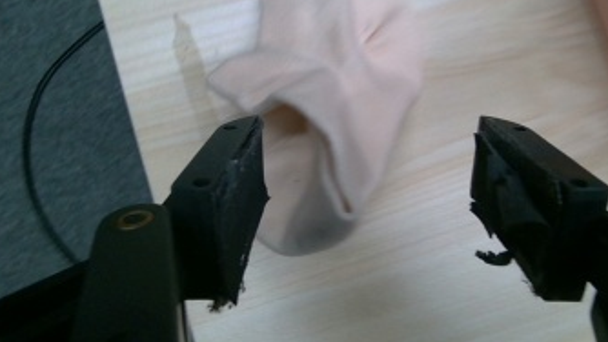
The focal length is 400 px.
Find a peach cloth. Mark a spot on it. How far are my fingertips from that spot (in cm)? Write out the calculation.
Where the fingertips would meet: at (372, 148), depth ≈ 11.2 cm
Peach cloth: at (326, 79), depth ≈ 15.4 cm
Forward = object depth - fingertip depth = 15.4 - 11.2 = 4.2 cm
Right of the fingertips ≈ -1.4 cm
Down from the fingertips ≈ -2.4 cm
Straight-line distance = √(forward² + right² + down²) = √(4.2² + (-1.4)² + (-2.4)²) = 5.0 cm
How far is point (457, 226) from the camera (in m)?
0.17
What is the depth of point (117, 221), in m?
0.07
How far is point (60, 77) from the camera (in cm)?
78.2
